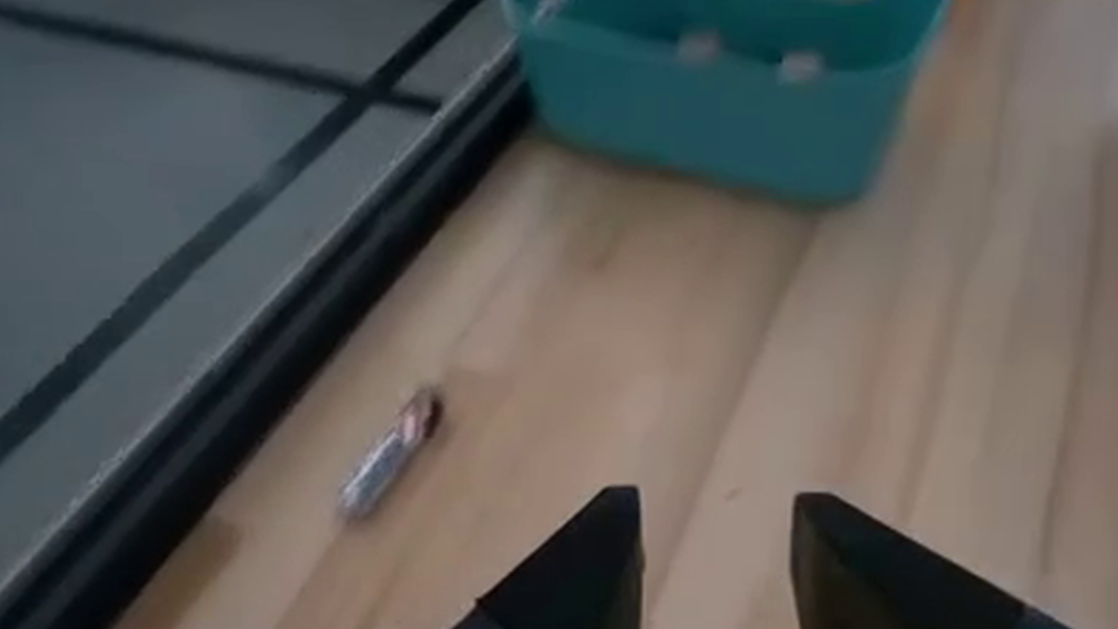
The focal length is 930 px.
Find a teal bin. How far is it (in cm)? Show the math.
Position in the image: (726, 78)
Opposite edges: (510, 25), (909, 88)
Size in pixels = √((909 − 510)² + (88 − 25)²) = 404 px
Real size ≈ 14.0 cm
Distance from the camera = focal length × real size / size in pixels = 930 × 14.0 / 404 = 32.2 cm
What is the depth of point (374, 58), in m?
2.02
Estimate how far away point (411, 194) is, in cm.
33.0
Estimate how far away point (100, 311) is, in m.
1.54
